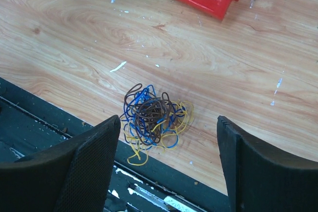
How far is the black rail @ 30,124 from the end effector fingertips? Close to 357 millimeters.
